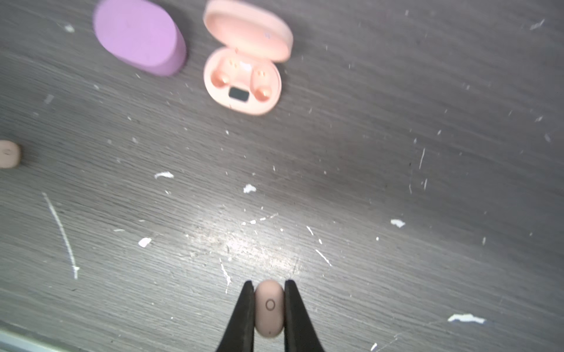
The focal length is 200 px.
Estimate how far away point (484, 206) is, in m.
0.18
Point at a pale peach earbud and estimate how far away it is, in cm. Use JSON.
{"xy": [269, 294], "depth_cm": 8.1}
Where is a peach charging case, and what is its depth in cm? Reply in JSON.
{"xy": [241, 75], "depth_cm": 14.8}
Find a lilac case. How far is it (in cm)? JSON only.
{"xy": [136, 30], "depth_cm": 13.9}
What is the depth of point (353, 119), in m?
0.17
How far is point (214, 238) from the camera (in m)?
0.18
